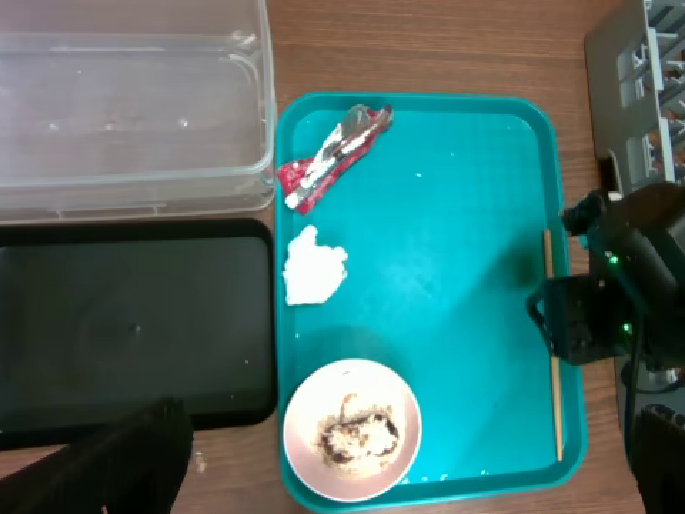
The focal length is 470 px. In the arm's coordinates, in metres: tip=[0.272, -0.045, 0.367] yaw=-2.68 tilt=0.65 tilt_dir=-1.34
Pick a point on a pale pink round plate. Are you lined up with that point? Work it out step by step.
Pale pink round plate: at (360, 377)
Where the gripper would land, going straight down: (347, 359)
Gap right in the image ~ 0.013 m
Gap up in the image ~ -0.018 m
Image right, in the arm's axes = (cos(yaw), sin(yaw)) = (cos(-2.68), sin(-2.68)) = (-0.895, -0.445)
Image up, in the arm's axes = (-sin(yaw), cos(yaw)) = (0.445, -0.895)
Move = gap right * image right + gap up * image up = 0.013 * (-0.895, -0.445) + (-0.018) * (0.445, -0.895) = (-0.020, 0.010) m
Goal = tip + move = (0.272, -0.045) + (-0.020, 0.010) = (0.252, -0.035) m
Distance to move = sqrt((-0.020)**2 + 0.010**2) = 0.022 m
Lined up (within 0.02 m)? 0.022 >= 0.02, so no
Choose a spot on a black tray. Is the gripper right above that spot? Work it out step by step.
Black tray: at (116, 313)
Where the gripper would land, going straight down: (347, 359)
Gap right in the image ~ -0.214 m
Gap up in the image ~ 0.038 m
Image right, in the arm's axes = (cos(yaw), sin(yaw)) = (cos(-2.68), sin(-2.68)) = (-0.895, -0.445)
Image up, in the arm's axes = (-sin(yaw), cos(yaw)) = (0.445, -0.895)
Move = gap right * image right + gap up * image up = -0.214 * (-0.895, -0.445) + 0.038 * (0.445, -0.895) = (0.208, 0.061) m
Goal = tip + move = (0.272, -0.045) + (0.208, 0.061) = (0.480, 0.016) m
Distance to move = sqrt(0.208**2 + 0.061**2) = 0.217 m
Lined up (within 0.02 m)? 0.217 >= 0.02, so no
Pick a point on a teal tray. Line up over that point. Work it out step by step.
Teal tray: at (435, 213)
Where the gripper would land, going straight down: (347, 359)
Gap right in the image ~ 0.090 m
Gap up in the image ~ 0.151 m
Image right, in the arm's axes = (cos(yaw), sin(yaw)) = (cos(-2.68), sin(-2.68)) = (-0.895, -0.445)
Image up, in the arm's axes = (-sin(yaw), cos(yaw)) = (0.445, -0.895)
Move = gap right * image right + gap up * image up = 0.090 * (-0.895, -0.445) + 0.151 * (0.445, -0.895) = (-0.013, -0.175) m
Goal = tip + move = (0.272, -0.045) + (-0.013, -0.175) = (0.259, -0.220) m
Distance to move = sqrt((-0.013)**2 + (-0.175)**2) = 0.175 m
Lined up before moving (within 0.02 m)? 0.175 >= 0.02, so no
